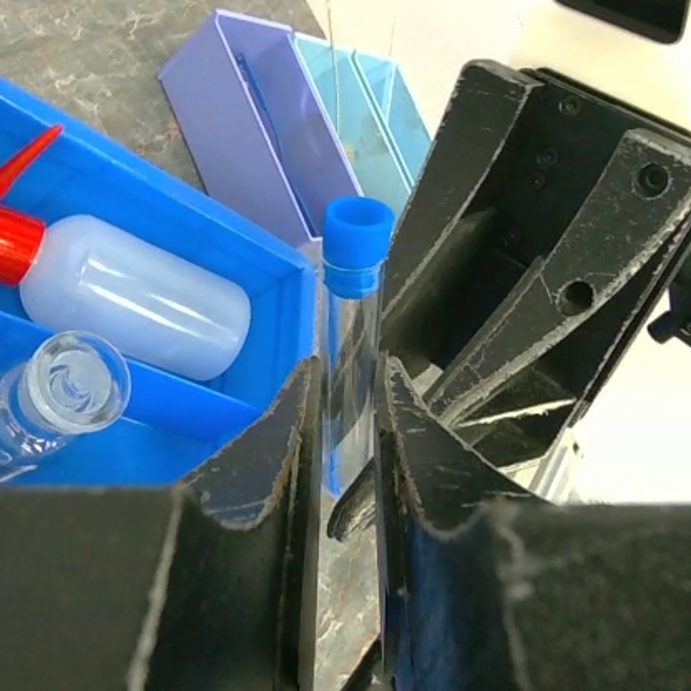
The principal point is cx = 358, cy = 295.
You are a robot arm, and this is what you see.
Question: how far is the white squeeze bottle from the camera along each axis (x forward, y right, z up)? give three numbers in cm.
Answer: (30.1, -12.5, 0.8)

